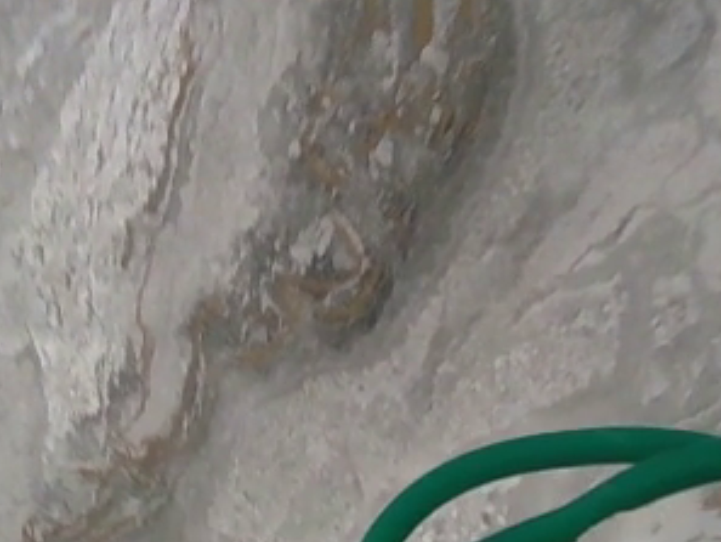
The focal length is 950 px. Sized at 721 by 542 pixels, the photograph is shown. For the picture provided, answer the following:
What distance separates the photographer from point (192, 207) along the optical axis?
0.205 meters

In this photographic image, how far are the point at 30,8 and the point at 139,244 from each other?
0.070 meters

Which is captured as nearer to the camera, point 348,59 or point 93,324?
point 348,59

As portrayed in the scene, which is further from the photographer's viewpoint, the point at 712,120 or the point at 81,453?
the point at 81,453

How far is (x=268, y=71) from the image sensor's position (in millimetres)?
197

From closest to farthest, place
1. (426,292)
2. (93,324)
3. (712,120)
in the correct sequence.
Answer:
(712,120), (426,292), (93,324)

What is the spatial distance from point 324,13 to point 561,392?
88 millimetres

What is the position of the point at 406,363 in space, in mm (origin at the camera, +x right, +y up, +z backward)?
(9, -17, -179)

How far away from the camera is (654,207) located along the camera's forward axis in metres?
0.157

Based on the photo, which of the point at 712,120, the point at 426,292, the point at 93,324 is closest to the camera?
the point at 712,120

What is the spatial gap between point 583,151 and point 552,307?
0.027 m

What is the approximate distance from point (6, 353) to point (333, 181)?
0.334ft

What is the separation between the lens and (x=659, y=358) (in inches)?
6.13

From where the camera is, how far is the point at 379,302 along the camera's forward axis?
0.182m

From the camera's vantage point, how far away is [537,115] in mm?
167

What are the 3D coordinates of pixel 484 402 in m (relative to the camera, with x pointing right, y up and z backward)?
(0.022, -0.024, -0.170)

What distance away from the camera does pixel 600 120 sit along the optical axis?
0.162 metres

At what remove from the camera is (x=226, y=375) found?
7.84 inches

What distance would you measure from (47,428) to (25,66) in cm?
8.9

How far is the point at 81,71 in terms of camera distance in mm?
224

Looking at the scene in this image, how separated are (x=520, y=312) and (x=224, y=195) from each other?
70 millimetres

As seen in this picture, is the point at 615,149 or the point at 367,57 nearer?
the point at 615,149

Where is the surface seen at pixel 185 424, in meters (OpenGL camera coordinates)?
(-0.038, -0.033, -0.204)
